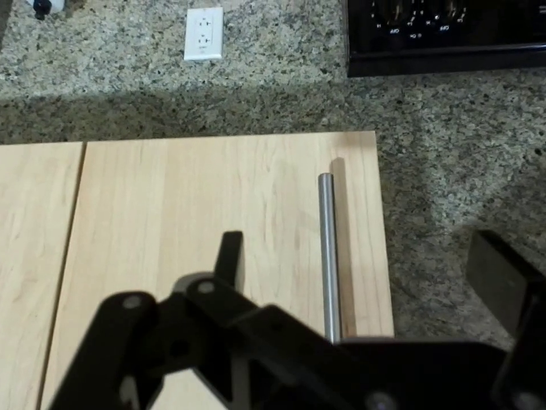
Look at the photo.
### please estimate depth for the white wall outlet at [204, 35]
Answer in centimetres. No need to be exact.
About 77 cm

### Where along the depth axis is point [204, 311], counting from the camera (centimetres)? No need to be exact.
About 11 cm

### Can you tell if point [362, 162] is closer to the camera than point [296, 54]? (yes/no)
Yes

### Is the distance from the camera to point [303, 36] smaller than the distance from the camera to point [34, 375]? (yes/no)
No

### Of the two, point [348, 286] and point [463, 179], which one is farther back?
Point [463, 179]

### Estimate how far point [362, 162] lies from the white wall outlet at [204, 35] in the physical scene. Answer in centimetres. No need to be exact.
About 55 cm

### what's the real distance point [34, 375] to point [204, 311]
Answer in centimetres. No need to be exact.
About 27 cm

